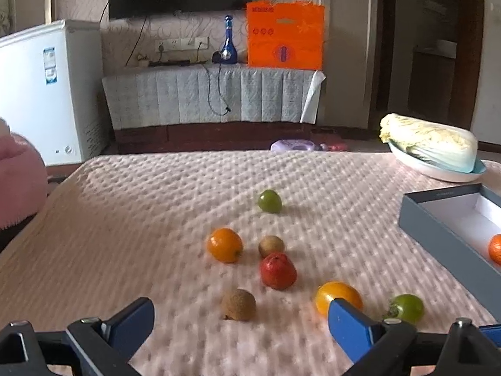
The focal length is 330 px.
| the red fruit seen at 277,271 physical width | 2.9 centimeters |
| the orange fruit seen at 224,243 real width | 3.5 centimeters |
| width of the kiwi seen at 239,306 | 2.6 centimeters |
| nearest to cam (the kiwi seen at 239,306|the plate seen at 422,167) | the kiwi |
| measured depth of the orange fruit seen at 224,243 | 29.9 centimeters |
